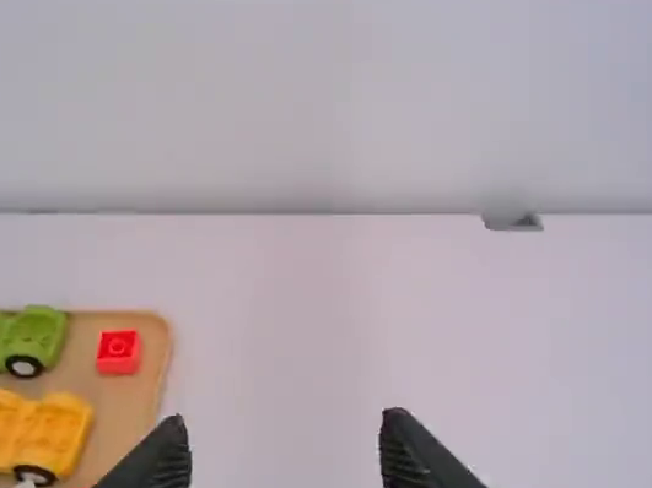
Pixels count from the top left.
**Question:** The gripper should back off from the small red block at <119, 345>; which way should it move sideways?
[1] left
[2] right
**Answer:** 2

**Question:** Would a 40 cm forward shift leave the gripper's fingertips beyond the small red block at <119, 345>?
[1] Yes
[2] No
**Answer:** 1

